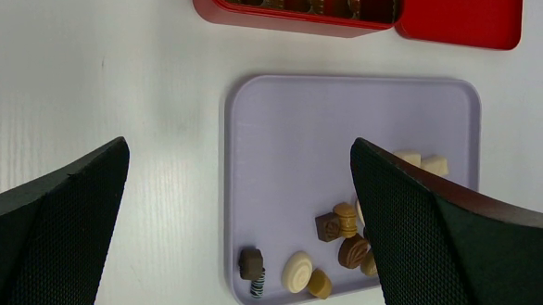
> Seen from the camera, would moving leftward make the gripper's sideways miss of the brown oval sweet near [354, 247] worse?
yes
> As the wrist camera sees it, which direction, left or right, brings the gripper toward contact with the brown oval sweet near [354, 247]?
right
